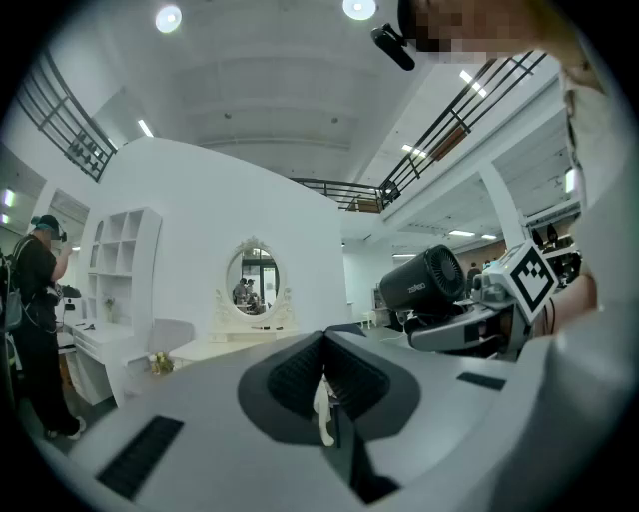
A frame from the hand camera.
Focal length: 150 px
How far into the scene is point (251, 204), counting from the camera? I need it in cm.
Estimated at 136.2 cm.
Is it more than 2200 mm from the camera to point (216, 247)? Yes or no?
No.
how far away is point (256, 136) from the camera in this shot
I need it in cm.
Somewhere near 379.9 cm.
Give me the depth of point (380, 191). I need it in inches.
Roughly 147.1 in from the viewpoint.
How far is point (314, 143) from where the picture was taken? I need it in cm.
Roughly 422.4 cm.
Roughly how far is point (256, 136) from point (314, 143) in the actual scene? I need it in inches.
That's roughly 73.4 in.
